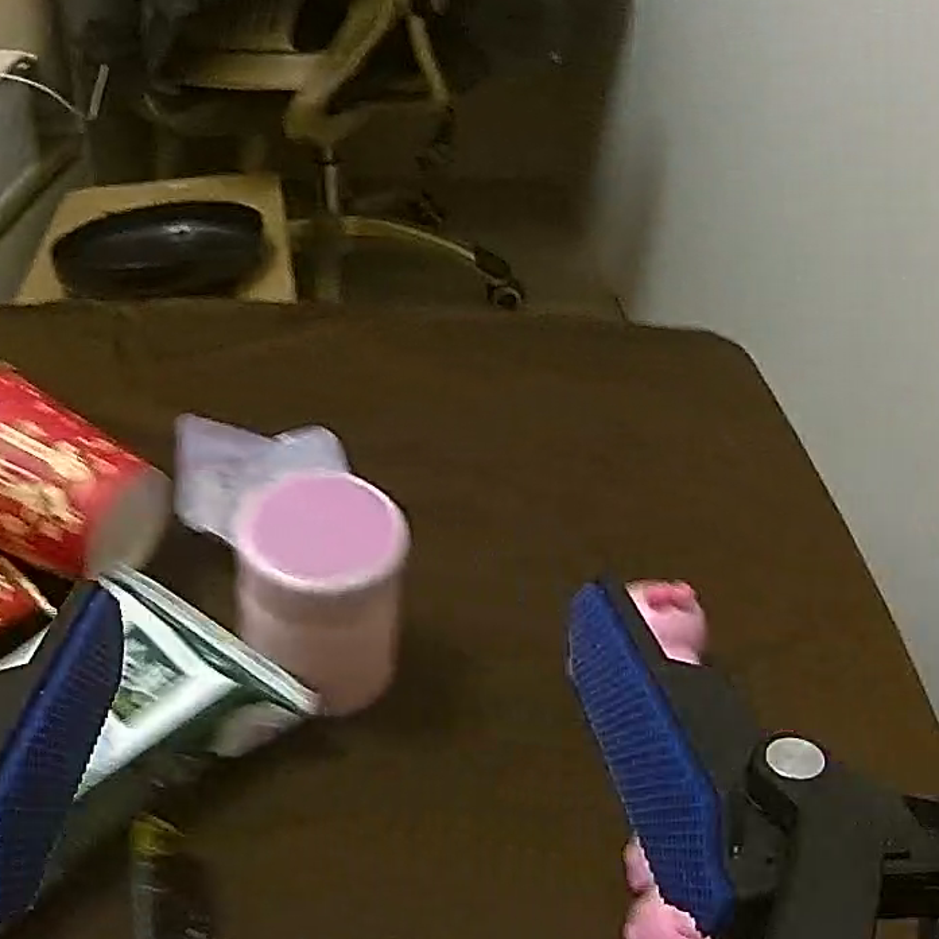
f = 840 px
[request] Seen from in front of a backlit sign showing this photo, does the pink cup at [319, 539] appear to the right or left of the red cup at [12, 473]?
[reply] Right.
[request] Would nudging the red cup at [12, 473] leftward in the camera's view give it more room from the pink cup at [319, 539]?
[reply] Yes.
